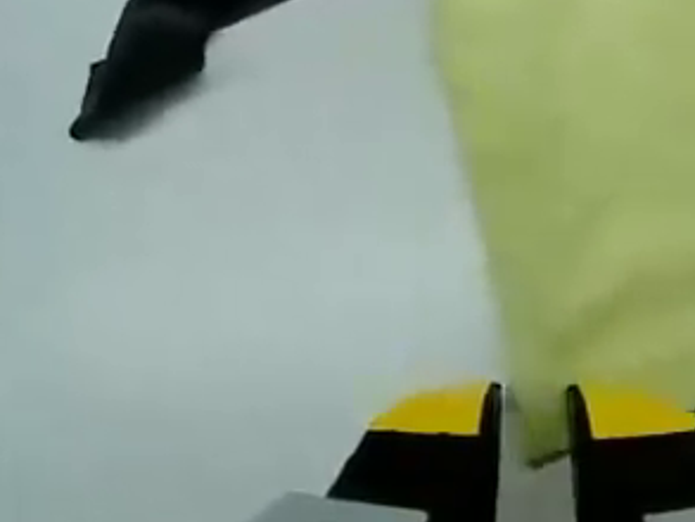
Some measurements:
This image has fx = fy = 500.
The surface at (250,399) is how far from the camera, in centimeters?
16 cm.
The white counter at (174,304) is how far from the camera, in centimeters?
18 cm.
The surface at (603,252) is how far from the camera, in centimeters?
13 cm.
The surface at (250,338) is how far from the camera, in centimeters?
16 cm.
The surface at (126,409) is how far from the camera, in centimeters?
17 cm.
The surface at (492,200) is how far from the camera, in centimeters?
16 cm.
